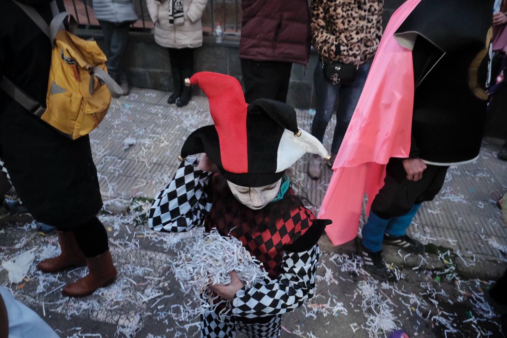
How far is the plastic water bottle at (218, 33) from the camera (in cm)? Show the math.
Edges: (218, 22), (219, 43)
Physical span ~ 32.9 cm
Apparent span = sqrt((219 - 218)**2 + (43 - 22)**2) = 21 px
Focal length ~ 320 px
Depth = focal length * physical span / apparent span = 320 * 32.9 / 21 = 501.3 cm
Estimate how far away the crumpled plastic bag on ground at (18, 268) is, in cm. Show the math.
Edges: (1, 264), (35, 248)
Physical span ~ 31.0 cm
Apparent span = sqrt((35 - 1)**2 + (264 - 248)**2) = 38 px
Depth = focal length * physical span / apparent span = 320 * 31.0 / 38 = 261.1 cm
